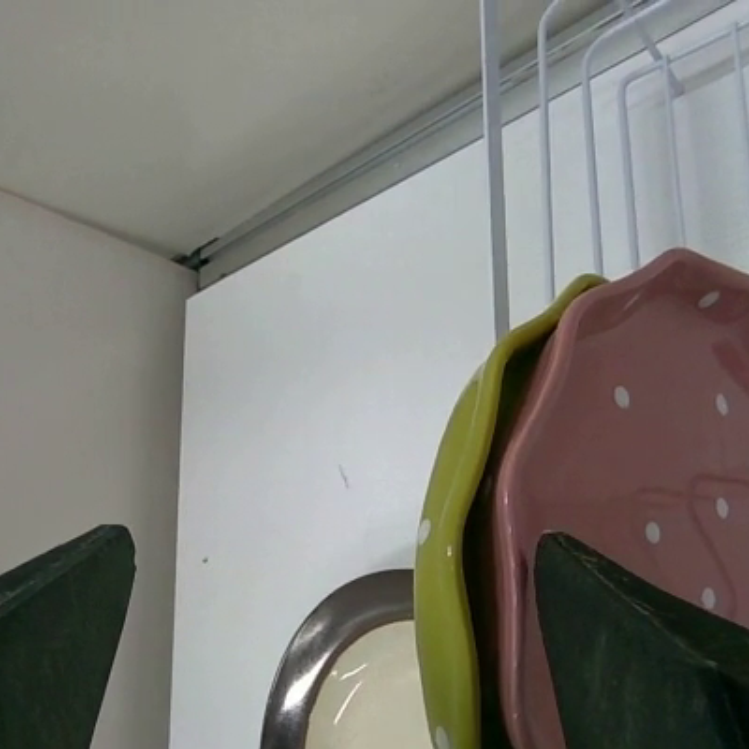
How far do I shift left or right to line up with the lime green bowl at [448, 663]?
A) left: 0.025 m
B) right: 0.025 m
B
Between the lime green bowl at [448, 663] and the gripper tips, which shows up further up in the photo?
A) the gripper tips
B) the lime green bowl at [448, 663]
A
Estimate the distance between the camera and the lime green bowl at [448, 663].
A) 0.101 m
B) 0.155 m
B
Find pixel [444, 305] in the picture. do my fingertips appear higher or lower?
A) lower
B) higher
A
